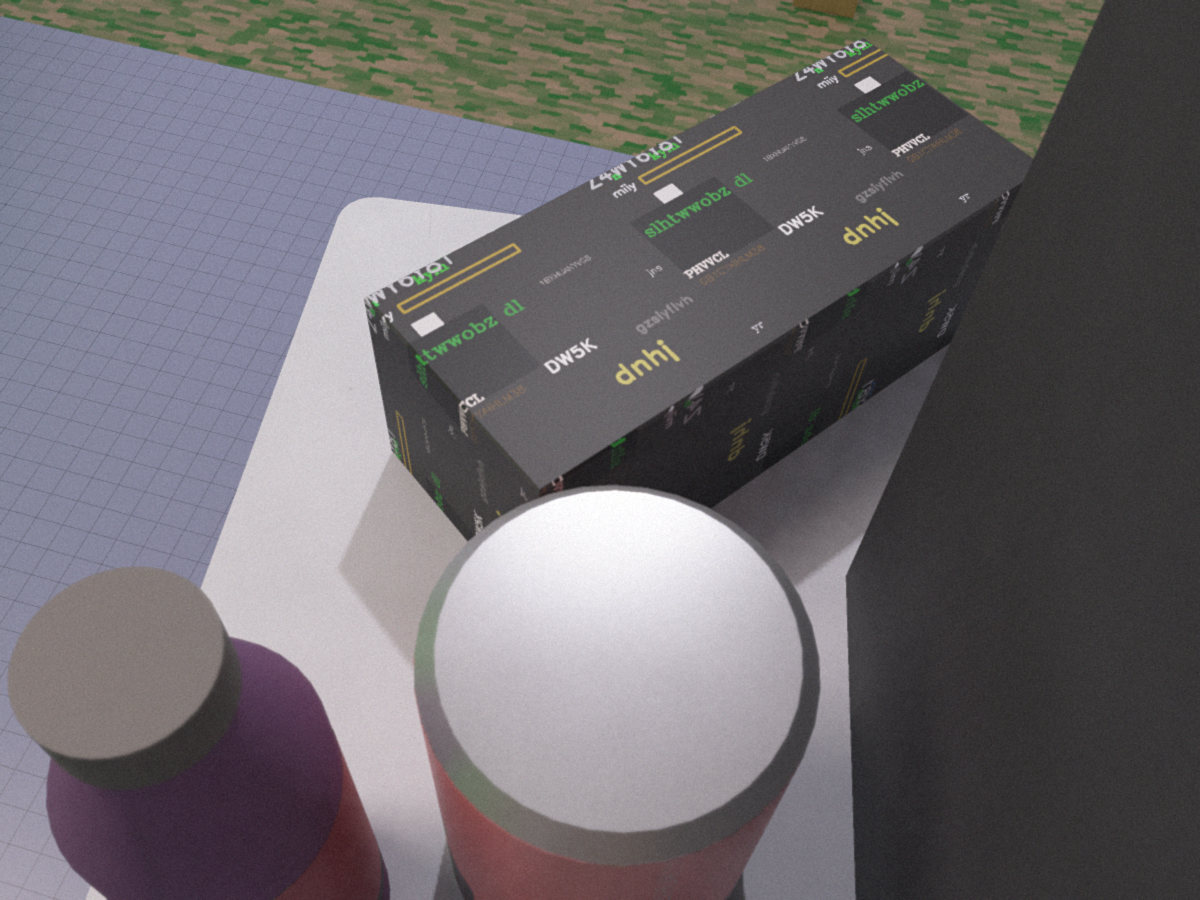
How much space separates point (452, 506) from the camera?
340mm

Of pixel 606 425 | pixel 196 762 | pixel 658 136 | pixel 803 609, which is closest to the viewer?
pixel 196 762

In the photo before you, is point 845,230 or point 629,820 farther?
point 845,230

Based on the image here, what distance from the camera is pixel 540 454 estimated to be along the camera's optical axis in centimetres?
28.0

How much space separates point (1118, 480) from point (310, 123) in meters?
0.362

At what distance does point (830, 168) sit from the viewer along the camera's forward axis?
34.1 cm

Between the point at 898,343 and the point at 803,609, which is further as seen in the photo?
the point at 898,343

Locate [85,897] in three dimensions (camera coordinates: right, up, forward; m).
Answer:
(-0.126, -0.109, 0.287)

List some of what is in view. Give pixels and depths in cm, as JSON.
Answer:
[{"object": "bottle", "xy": [185, 751], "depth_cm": 17.0}, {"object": "can", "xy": [612, 698], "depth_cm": 20.5}]

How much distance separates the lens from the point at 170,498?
1.155ft

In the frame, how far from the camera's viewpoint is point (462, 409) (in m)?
0.287

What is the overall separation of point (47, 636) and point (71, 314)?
25.0cm

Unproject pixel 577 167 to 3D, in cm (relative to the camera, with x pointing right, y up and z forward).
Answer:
(-0.8, 10.6, 44.1)

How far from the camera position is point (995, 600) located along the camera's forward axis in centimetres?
21.1

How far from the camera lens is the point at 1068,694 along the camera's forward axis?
6.87 inches

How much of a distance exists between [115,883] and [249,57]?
154.1 cm

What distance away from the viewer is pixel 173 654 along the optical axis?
17.0cm

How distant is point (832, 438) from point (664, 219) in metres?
0.096
